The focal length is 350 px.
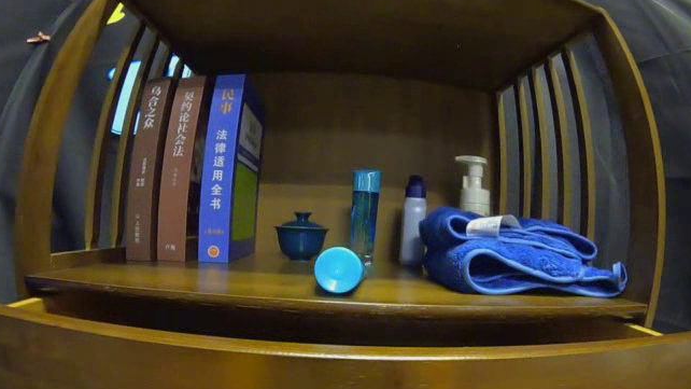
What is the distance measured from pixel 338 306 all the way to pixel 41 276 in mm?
238

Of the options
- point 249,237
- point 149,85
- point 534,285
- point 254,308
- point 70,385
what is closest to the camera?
point 70,385

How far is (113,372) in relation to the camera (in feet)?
0.383

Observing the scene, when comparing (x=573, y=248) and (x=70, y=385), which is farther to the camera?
(x=573, y=248)

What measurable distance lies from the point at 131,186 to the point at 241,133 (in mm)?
152

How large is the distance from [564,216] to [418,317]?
11.43 inches

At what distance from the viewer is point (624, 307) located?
0.202 m

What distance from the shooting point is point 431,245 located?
330 mm

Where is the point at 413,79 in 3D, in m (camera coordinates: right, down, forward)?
(0.120, -0.246, 0.605)

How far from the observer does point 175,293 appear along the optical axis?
0.620 ft

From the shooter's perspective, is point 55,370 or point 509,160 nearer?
point 55,370

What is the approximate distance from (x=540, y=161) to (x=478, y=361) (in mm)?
428

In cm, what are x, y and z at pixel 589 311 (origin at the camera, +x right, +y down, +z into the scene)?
(17.8, 8.3, 19.7)

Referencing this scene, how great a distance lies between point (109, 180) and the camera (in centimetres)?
35.9

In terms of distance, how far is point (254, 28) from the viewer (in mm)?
459

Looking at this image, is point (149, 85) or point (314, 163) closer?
point (149, 85)

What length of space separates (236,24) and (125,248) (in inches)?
14.87

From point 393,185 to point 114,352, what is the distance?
0.498 metres

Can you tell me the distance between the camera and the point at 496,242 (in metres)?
0.257

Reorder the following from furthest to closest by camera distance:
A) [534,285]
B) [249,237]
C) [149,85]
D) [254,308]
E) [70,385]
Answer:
[249,237]
[149,85]
[534,285]
[254,308]
[70,385]

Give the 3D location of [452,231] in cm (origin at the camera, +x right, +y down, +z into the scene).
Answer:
(9.0, 3.2, 28.7)

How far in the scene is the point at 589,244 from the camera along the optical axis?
0.905 feet

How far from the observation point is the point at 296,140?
0.577m
